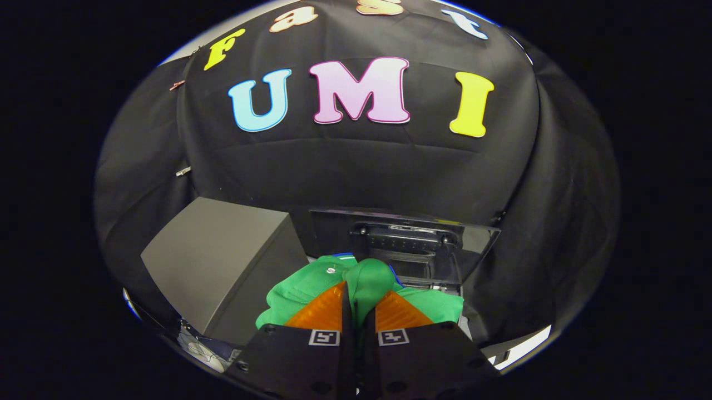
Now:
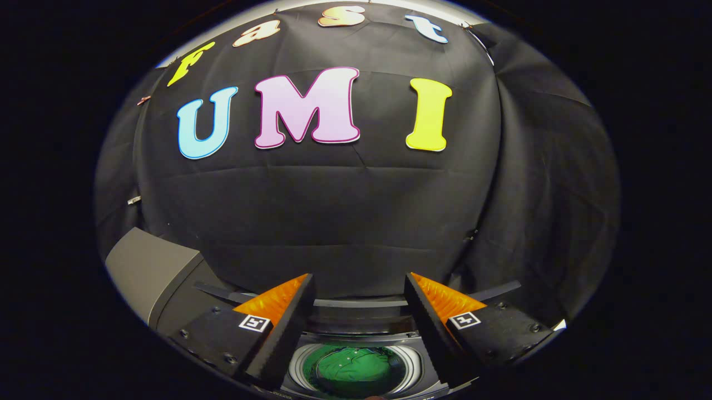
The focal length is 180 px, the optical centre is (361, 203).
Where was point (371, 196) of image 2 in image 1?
[417, 170]
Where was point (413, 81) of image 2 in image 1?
[458, 74]
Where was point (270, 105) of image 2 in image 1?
[326, 87]
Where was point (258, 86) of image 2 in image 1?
[312, 70]
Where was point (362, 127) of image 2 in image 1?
[412, 111]
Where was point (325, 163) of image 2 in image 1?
[379, 140]
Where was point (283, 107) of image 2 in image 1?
[340, 89]
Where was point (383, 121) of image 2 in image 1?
[430, 108]
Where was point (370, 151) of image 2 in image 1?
[418, 132]
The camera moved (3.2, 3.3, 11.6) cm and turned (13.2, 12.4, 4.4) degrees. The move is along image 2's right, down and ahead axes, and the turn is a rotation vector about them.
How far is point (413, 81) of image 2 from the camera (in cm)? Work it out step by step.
Same point in image 1: (458, 74)
Lens distortion: too large to triangulate
Estimated depth ≈ 49.2 cm
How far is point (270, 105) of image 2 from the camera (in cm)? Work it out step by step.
Same point in image 1: (326, 87)
Lens distortion: too large to triangulate
Estimated depth ≈ 49.2 cm
